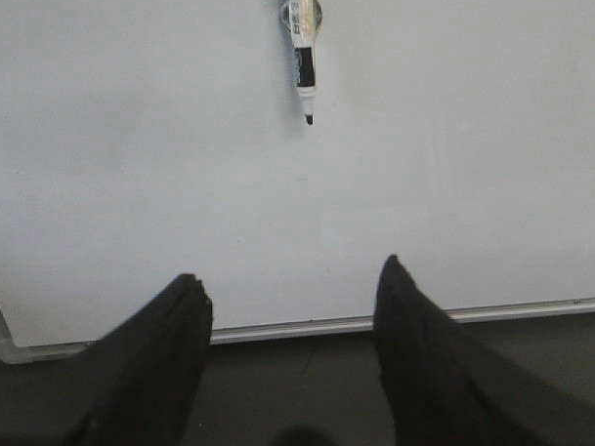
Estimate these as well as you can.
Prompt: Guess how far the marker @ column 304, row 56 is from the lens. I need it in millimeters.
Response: 335 mm

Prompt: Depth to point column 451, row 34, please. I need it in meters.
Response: 0.357 m

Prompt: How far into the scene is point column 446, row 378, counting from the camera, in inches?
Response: 3.2 in

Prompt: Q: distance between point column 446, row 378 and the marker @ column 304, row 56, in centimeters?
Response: 29.3 cm

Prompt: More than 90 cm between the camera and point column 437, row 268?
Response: no

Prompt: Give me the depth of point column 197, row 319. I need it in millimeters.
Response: 110 mm

